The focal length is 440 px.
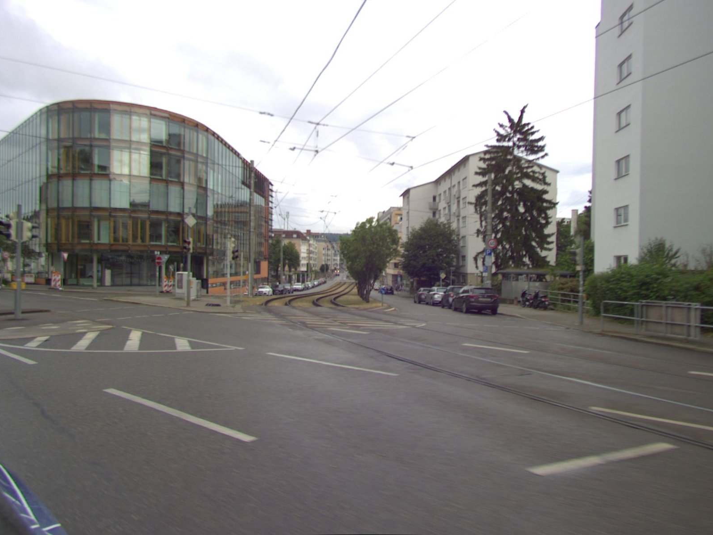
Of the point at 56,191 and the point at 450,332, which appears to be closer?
the point at 450,332

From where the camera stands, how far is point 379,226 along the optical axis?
34166mm

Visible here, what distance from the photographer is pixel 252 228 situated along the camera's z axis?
3931 centimetres

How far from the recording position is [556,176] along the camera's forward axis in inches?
2467

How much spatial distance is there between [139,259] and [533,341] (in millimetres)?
42944

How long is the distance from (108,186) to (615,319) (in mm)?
42511

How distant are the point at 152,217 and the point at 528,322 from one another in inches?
1493

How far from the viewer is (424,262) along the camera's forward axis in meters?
60.7

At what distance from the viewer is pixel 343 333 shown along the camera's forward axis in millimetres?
11345

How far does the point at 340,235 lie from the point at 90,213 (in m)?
23.1

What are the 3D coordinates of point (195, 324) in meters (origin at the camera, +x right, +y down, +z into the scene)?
(-4.57, 1.58, 12.79)

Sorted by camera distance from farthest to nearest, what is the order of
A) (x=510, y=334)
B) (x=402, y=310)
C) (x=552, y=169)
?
(x=552, y=169), (x=402, y=310), (x=510, y=334)

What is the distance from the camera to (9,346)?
9088 mm

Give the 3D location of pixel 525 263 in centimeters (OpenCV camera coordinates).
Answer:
(1625, -39, 4211)

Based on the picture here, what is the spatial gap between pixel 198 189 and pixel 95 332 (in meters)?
39.7

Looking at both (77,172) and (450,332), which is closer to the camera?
(450,332)

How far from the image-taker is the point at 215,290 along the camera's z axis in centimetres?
5265

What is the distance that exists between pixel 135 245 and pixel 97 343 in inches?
1461

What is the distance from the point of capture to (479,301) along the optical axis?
75.8 feet

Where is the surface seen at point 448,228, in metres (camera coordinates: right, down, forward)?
(13.24, -5.36, 62.91)

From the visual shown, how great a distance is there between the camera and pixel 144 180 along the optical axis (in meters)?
43.3

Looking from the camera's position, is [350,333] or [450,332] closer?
[350,333]

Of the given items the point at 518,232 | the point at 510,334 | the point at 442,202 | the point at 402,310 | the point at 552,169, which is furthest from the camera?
the point at 442,202
